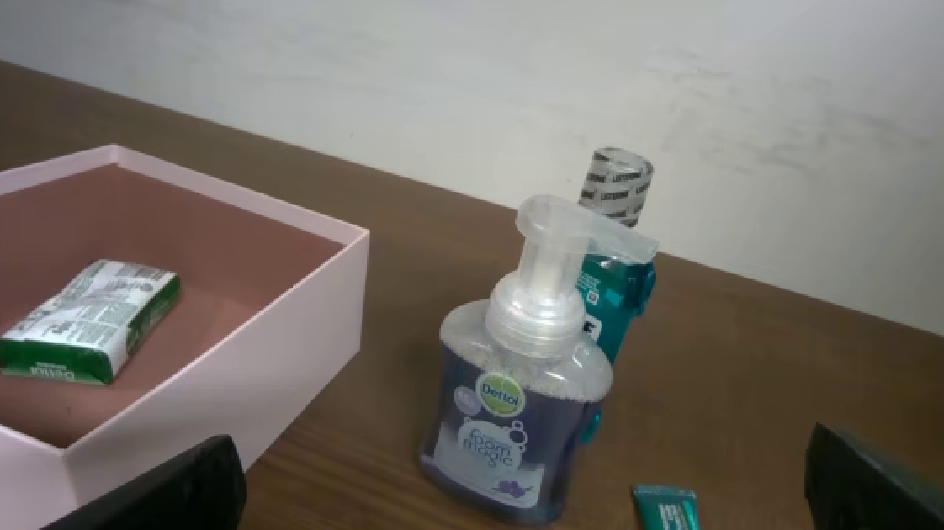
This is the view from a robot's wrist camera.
The toothpaste tube is not as close as the pump soap bottle located at (517, 387) to which side edge of the photo, left or right?
left
After a left-right flip of the image, is the pump soap bottle located at (517, 387) to the left or right of the toothpaste tube?
right
